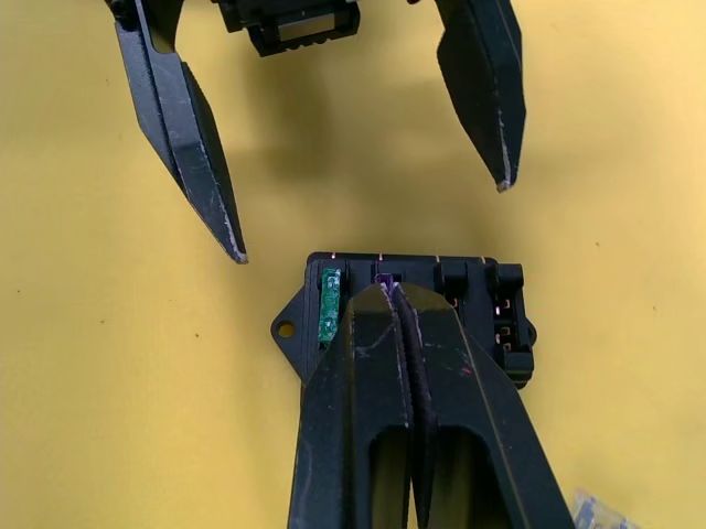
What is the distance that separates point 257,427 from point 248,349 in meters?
0.02

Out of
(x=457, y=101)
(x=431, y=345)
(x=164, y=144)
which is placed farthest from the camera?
(x=457, y=101)

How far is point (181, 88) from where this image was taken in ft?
0.33

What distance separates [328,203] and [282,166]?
0.02m

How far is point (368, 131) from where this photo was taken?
16.3 centimetres

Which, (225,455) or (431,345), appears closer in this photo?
(431,345)

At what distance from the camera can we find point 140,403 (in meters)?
0.13

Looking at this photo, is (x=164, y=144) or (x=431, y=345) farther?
(x=164, y=144)

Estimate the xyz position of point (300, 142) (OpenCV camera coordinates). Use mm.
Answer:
(-21, -44, 159)

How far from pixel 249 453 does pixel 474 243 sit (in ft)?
0.33

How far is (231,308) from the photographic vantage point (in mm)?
140

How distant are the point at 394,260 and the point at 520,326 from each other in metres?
0.04

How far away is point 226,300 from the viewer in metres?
0.14

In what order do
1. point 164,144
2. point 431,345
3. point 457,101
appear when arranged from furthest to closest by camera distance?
point 457,101, point 164,144, point 431,345

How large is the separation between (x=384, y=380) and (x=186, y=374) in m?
0.09

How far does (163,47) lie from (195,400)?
9.9cm

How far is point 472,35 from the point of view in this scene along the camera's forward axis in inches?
4.62

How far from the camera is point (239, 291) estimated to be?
14.2 cm

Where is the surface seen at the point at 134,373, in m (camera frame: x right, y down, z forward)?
(-0.068, 0.034, 0.130)

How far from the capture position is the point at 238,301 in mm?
141

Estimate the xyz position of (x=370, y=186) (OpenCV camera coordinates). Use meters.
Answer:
(0.005, -0.028, 0.158)

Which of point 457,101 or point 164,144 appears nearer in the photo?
point 164,144

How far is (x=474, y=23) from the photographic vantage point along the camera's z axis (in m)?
0.12
